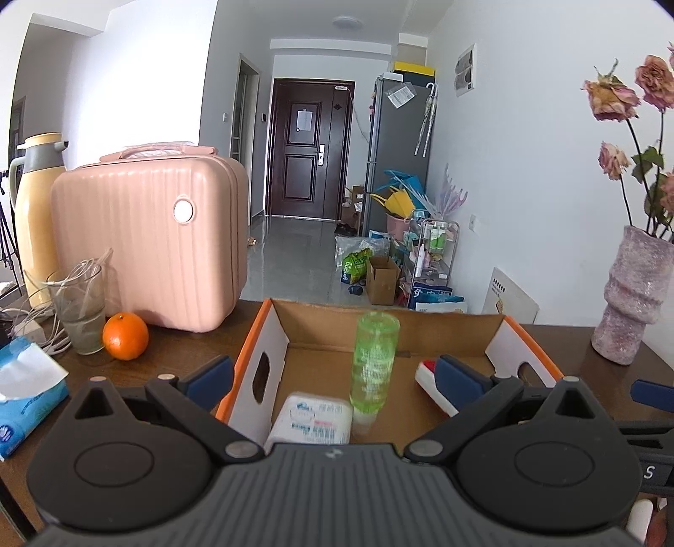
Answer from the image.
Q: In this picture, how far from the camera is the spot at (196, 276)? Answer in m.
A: 0.358
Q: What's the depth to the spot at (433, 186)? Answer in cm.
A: 250.4
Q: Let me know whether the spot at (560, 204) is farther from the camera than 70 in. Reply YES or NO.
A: NO
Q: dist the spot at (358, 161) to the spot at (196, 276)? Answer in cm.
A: 431.9
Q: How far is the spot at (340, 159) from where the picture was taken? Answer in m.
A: 4.301
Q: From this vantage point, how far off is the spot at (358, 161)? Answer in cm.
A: 429.8
